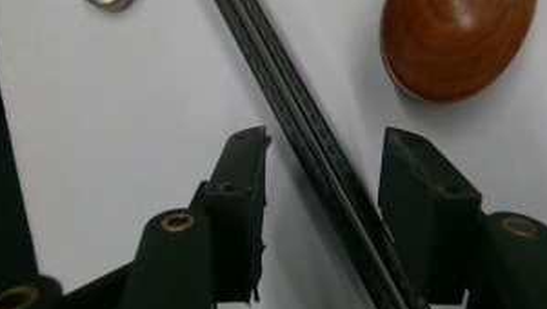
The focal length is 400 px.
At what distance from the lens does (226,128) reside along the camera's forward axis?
0.12 metres

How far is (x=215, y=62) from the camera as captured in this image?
0.12 metres

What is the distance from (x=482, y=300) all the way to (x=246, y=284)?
40 millimetres

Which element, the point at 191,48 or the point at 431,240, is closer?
the point at 431,240

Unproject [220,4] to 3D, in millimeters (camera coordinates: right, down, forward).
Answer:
(-17, -49, 126)

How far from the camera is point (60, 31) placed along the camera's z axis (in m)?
0.13

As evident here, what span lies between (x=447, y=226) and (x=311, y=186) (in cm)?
5.6

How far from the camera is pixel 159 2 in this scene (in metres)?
0.13

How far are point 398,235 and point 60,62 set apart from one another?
0.11 meters

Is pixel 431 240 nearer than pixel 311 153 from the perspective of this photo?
Yes

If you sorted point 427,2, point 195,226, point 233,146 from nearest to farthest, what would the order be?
point 195,226 → point 233,146 → point 427,2

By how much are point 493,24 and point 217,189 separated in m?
0.09

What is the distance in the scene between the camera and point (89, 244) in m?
0.12

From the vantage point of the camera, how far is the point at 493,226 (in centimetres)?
6.5

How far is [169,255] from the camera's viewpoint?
0.06 meters

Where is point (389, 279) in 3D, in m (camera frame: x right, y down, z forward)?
(0.028, 0.030, 0.097)

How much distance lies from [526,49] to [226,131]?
100 millimetres

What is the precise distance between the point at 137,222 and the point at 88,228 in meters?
0.01

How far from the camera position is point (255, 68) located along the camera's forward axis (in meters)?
0.12

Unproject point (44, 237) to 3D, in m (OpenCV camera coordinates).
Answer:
(-0.068, 0.025, 0.121)

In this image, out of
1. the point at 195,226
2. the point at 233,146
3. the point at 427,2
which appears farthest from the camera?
the point at 427,2

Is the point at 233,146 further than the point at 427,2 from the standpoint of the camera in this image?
No

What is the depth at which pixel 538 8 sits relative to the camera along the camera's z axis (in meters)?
0.12
